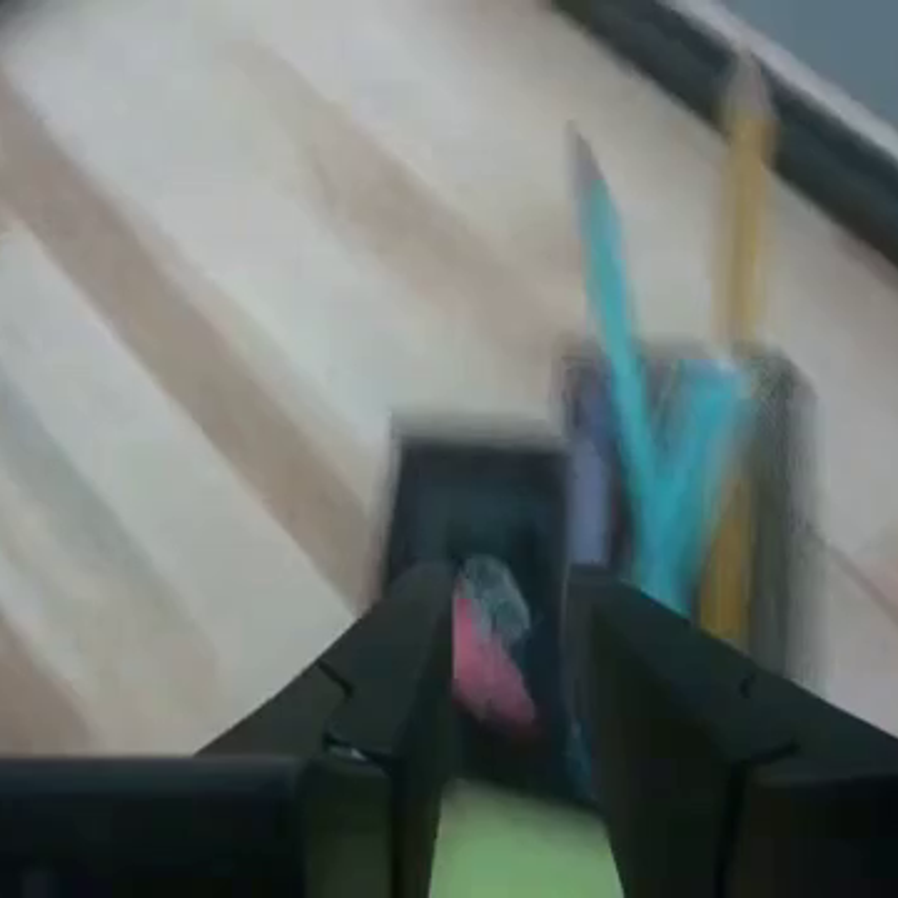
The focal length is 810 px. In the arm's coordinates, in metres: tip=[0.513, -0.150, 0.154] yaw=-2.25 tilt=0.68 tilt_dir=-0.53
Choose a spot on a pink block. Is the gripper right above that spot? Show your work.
Pink block: pixel (490, 654)
Going straight down, the gripper lands at: (526, 660)
Gap right in the image ≈ -0.011 m
Gap up in the image ≈ 0.001 m
Image right, in the arm's axes = (cos(yaw), sin(yaw)) = (cos(-2.25), sin(-2.25)) = (-0.628, -0.778)
Image up, in the arm's axes = (-sin(yaw), cos(yaw)) = (0.778, -0.628)
Move = gap right * image right + gap up * image up = -0.011 * (-0.628, -0.778) + 0.001 * (0.778, -0.628) = (0.008, 0.008) m
Goal = tip + move = (0.513, -0.150) + (0.008, 0.008) = (0.521, -0.142) m
Length of the move = sqrt(0.008^2 + 0.008^2) = 0.011 m
Lined up (within 0.02 m)? 0.011 < 0.02, so yes
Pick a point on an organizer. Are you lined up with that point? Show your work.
Organizer: pixel (445, 487)
Going straight down, the gripper lands at: (526, 660)
Gap right in the image ≈ -0.026 m
Gap up in the image ≈ 0.060 m
Image right, in the arm's axes = (cos(yaw), sin(yaw)) = (cos(-2.25), sin(-2.25)) = (-0.628, -0.778)
Image up, in the arm's axes = (-sin(yaw), cos(yaw)) = (0.778, -0.628)
Move = gap right * image right + gap up * image up = -0.026 * (-0.628, -0.778) + 0.060 * (0.778, -0.628) = (0.063, -0.017) m
Goal = tip + move = (0.513, -0.150) + (0.063, -0.017) = (0.576, -0.167) m
Length of the move = sqrt(0.063^2 + (-0.017)^2) = 0.065 m
Lined up (within 0.02 m)? 0.065 >= 0.02, so no
